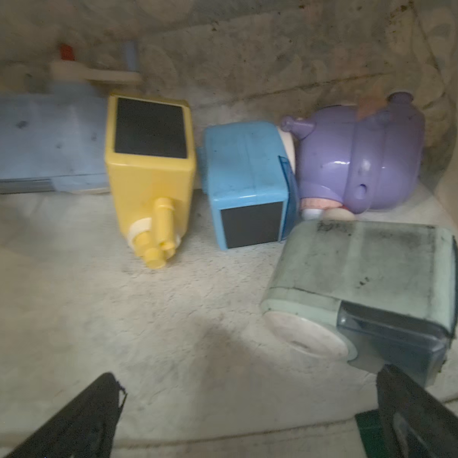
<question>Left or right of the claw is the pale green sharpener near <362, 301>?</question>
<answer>Right</answer>
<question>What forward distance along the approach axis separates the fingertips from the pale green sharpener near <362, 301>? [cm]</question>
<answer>2.8 cm</answer>
